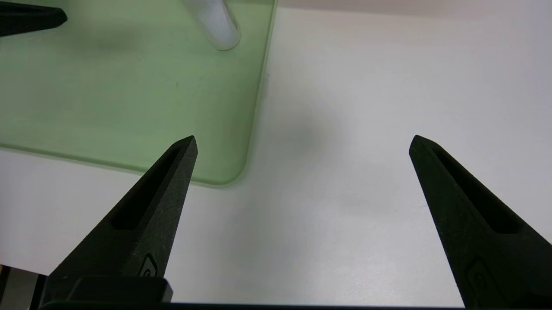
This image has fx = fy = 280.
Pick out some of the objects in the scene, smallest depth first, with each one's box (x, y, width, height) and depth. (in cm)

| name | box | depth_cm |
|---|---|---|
| white plastic object | [182, 0, 59, 51] | 27.8 |
| green tray | [0, 0, 276, 186] | 35.4 |

